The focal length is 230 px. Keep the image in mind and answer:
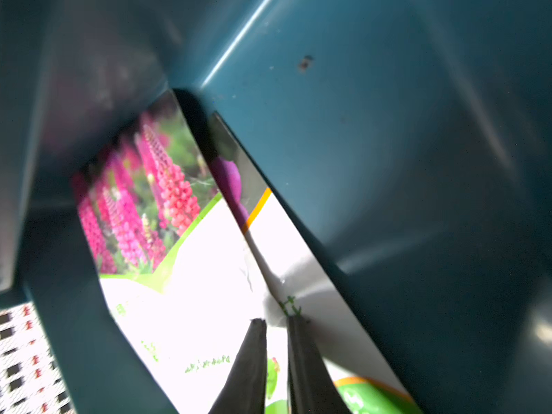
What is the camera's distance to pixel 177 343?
0.427ft

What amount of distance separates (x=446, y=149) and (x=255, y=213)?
0.07 m

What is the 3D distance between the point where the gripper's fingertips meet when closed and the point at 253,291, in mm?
22

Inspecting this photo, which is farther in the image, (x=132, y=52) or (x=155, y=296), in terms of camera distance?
(x=155, y=296)

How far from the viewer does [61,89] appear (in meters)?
0.06

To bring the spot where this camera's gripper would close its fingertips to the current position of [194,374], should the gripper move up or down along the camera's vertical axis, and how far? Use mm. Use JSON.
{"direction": "down", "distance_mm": 37}

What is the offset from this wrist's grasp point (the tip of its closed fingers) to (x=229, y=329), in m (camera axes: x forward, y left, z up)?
(0.022, 0.023, -0.008)

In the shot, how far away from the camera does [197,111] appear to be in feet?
0.32

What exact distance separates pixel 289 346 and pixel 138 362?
0.11m

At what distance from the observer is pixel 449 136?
6.1 cm

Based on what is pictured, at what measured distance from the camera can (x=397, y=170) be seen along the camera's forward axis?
69 mm

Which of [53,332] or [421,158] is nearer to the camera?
[421,158]

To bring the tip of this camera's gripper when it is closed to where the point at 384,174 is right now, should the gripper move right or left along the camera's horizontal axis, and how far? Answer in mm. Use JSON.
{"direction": "right", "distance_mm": 34}

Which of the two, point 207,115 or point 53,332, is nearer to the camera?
point 207,115

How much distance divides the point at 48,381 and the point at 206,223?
796 mm

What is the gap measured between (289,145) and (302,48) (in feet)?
0.09

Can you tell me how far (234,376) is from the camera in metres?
0.07

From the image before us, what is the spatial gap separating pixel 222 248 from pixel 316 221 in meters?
0.05

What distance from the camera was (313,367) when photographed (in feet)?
0.22

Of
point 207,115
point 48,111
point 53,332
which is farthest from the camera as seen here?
point 53,332

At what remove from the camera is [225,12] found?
71 mm

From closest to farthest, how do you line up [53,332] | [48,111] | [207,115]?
[48,111]
[207,115]
[53,332]

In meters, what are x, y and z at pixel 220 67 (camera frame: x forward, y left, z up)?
(0.086, 0.021, 0.049)

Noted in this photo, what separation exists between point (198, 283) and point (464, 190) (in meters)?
0.11

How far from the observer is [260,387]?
67mm

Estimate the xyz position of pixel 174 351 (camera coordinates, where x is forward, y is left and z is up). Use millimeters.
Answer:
(132, 58, -77)

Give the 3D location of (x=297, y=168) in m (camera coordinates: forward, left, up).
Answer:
(0.084, -0.008, 0.013)
